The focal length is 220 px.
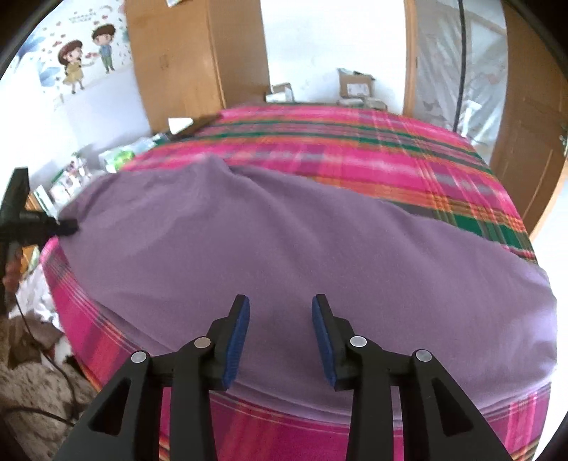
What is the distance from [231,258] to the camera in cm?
15.5

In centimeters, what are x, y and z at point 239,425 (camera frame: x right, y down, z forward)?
(-2.4, 10.2, 8.9)

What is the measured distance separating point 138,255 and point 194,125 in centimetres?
46.7

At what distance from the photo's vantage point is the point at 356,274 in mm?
135

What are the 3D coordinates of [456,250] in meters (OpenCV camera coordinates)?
(0.142, 0.006, 0.138)

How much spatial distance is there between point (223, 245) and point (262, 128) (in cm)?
34.9

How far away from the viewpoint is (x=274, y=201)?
0.188 meters

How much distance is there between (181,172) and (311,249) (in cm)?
21.0

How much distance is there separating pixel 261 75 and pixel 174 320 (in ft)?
5.433

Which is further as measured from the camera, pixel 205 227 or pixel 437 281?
pixel 205 227

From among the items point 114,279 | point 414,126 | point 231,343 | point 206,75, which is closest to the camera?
point 231,343

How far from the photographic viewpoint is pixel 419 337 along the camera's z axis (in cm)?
10.1

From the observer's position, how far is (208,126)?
0.485 m

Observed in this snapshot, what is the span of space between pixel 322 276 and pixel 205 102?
52.74 inches

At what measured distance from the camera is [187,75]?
3.037 ft

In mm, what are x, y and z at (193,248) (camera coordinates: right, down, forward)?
(-72, 4, 166)

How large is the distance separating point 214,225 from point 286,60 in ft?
5.292

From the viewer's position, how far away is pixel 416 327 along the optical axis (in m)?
0.105

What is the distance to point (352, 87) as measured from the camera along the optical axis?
102.8 centimetres

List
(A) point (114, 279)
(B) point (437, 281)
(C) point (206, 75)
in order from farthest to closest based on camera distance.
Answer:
1. (C) point (206, 75)
2. (A) point (114, 279)
3. (B) point (437, 281)

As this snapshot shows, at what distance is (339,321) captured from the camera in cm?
9.0

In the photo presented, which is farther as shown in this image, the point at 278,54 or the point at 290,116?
the point at 278,54

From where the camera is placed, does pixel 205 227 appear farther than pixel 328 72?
No
